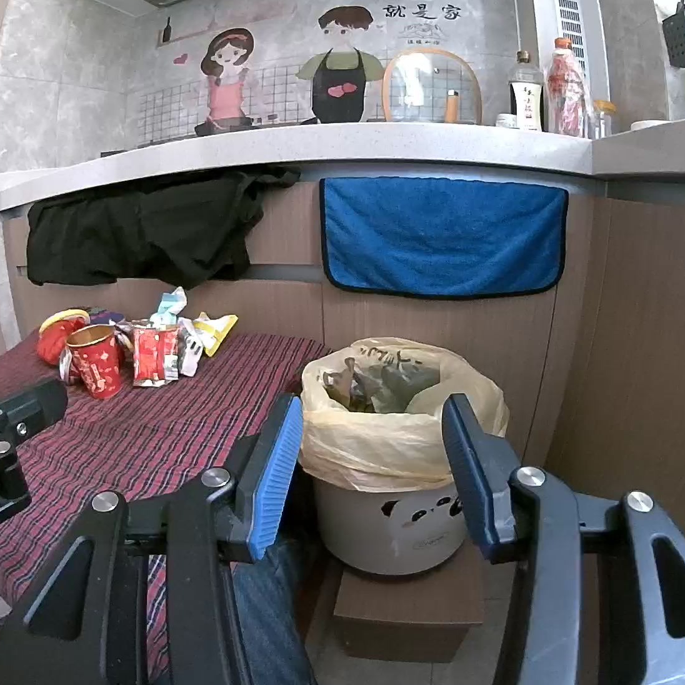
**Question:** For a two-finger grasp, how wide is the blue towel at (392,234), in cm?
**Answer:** 17.3 centimeters

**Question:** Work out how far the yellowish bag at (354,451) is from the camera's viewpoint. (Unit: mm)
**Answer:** 382 millimeters

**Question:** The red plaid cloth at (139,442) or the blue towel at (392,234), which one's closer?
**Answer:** The red plaid cloth

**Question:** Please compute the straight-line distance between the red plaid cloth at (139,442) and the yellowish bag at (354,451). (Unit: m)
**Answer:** 0.236 meters

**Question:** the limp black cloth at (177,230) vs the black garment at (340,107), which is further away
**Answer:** The black garment

